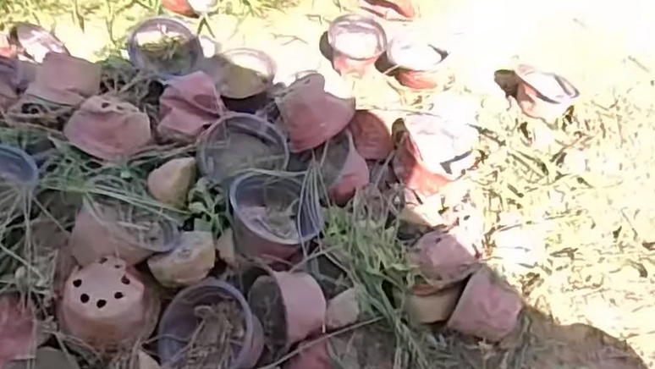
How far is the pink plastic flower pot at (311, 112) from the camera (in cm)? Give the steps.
Opposite edges: (286, 134), (354, 98)
True span ≈ 9.8 cm
Span in the image = √((354 − 286)² + (134 − 98)²) = 77 px
Focal length ≈ 610 px
Distance = focal length × true span / span in the image = 610 × 9.8 / 77 = 77.6 cm
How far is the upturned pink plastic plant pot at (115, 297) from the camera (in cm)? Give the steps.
Opposite edges: (58, 304), (160, 304)
True span ≈ 10.3 cm
Span in the image = 160 − 58 = 102 px
Distance = focal length × true span / span in the image = 610 × 10.3 / 102 = 61.6 cm
